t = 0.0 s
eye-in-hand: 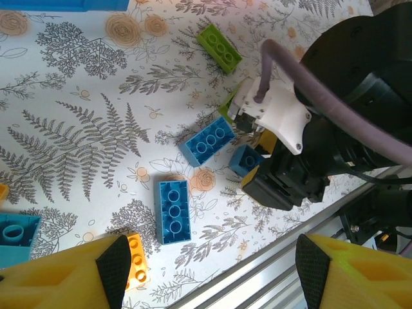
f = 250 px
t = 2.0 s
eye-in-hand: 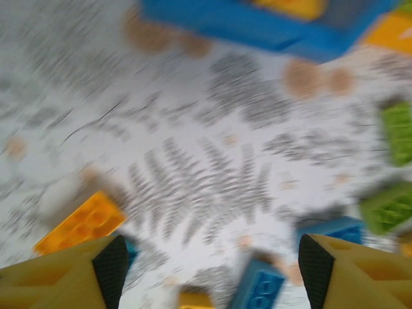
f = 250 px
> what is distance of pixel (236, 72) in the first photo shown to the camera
~35.9 cm.
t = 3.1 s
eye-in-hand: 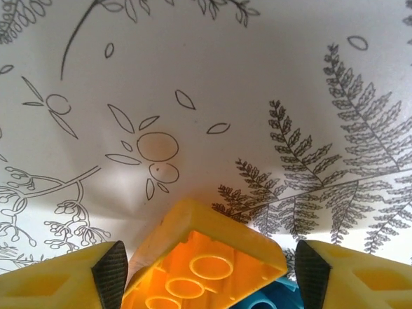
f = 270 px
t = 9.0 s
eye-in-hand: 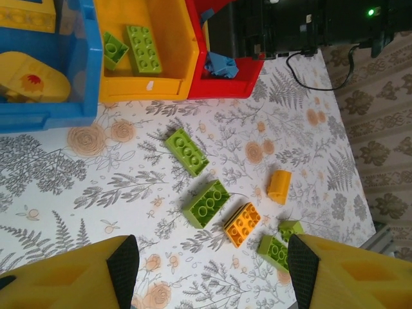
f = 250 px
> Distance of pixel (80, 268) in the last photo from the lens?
~7.0 cm.
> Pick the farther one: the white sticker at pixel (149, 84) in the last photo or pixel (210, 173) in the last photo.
Pixel (210, 173) in the last photo.
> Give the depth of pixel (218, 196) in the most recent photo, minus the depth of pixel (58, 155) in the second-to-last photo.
25.6 cm.
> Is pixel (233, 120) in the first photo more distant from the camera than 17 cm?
Yes.
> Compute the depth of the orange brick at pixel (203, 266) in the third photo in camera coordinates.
~8.1 cm.
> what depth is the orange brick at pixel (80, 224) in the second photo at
~19.1 cm.
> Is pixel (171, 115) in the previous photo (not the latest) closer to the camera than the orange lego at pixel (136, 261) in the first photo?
Yes.
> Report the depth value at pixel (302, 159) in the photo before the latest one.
~8.1 cm.
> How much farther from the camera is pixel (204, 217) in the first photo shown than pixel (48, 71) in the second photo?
10.6 cm.
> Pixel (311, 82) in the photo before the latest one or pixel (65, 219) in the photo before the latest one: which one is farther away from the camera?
Pixel (65, 219) in the photo before the latest one.
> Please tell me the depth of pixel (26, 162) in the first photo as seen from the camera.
~22.5 cm.
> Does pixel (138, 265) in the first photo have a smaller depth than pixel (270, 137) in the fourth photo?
Yes.
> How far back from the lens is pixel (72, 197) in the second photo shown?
~20.7 cm.
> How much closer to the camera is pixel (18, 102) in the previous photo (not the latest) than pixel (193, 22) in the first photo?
25.9 cm.
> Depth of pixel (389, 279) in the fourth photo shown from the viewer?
~6.1 cm.
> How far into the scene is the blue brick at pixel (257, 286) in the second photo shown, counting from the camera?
~22.8 cm.
